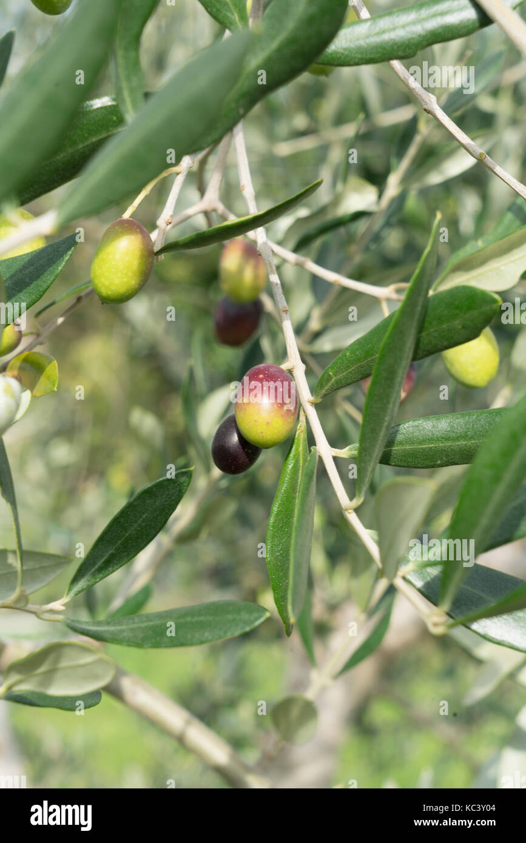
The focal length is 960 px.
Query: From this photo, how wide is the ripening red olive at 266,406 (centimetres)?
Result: I'd estimate 1.5 cm.
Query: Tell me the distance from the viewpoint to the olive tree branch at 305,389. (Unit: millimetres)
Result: Roughly 222 mm from the viewpoint.
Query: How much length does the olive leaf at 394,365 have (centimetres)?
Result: 6.3 cm, roughly.
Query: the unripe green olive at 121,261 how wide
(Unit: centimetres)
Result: Best guess: 1.4 cm.
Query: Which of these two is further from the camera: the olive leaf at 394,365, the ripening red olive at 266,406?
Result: The ripening red olive is farther.
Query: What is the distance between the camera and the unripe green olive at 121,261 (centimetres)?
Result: Somewhere near 22.3 cm.
